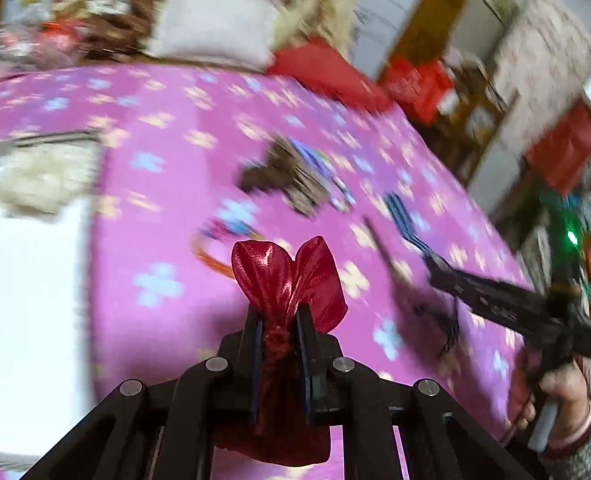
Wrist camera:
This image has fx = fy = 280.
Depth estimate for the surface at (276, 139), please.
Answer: 14.5 inches
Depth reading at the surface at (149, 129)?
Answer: 13.1 inches
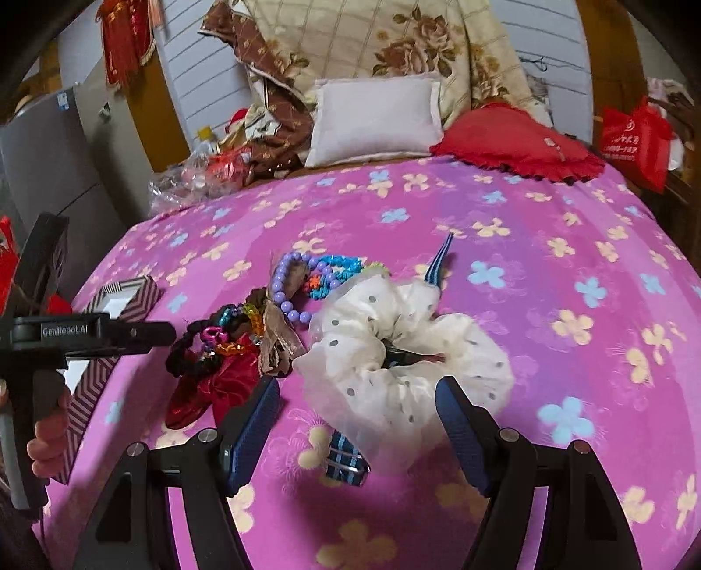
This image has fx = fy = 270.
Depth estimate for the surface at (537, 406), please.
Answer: 5.4 inches
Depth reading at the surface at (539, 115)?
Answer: 20.8 inches
